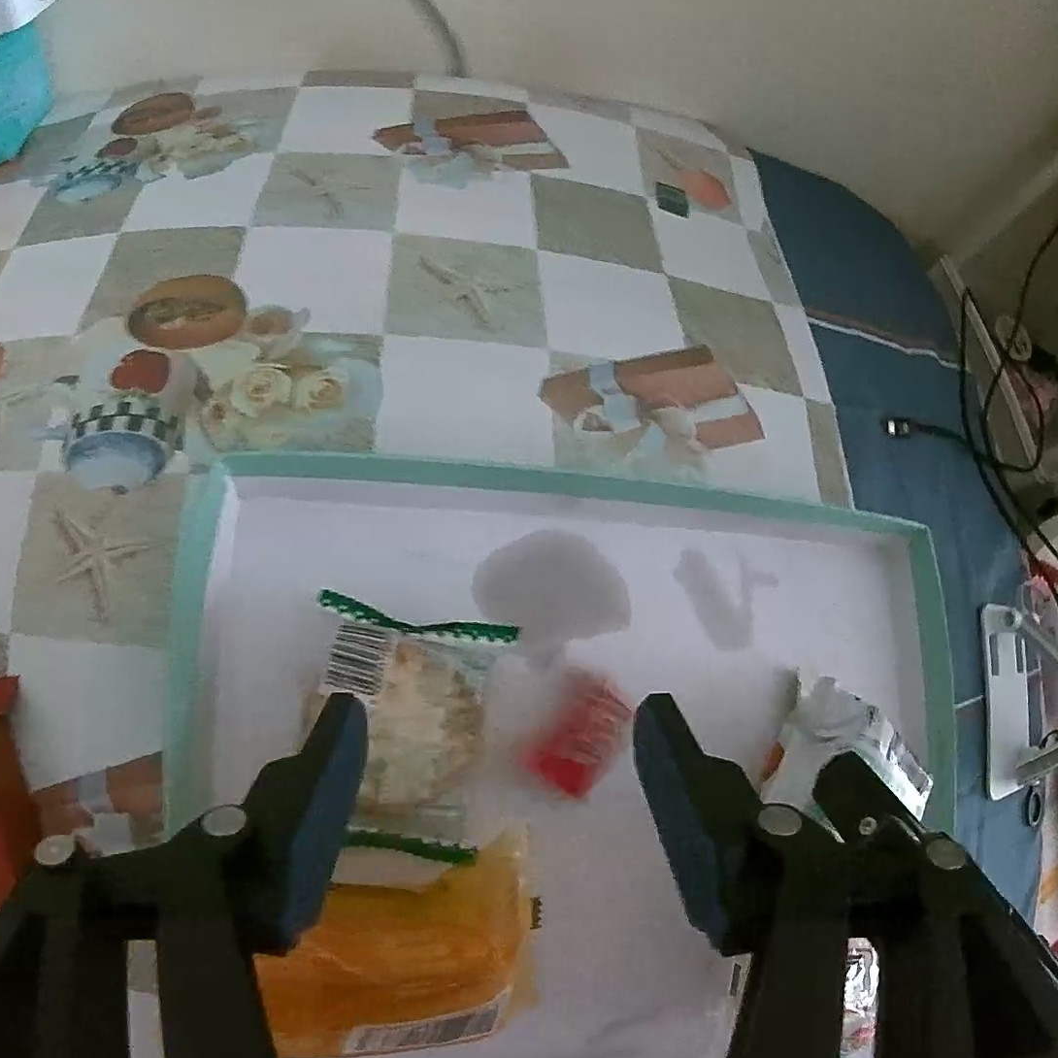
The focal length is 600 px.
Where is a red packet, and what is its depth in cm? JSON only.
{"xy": [577, 747], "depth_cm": 19.0}
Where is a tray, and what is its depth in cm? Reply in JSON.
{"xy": [609, 1050], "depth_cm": 15.9}
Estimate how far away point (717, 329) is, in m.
0.260
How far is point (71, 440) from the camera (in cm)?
18.0
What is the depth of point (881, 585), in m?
0.241
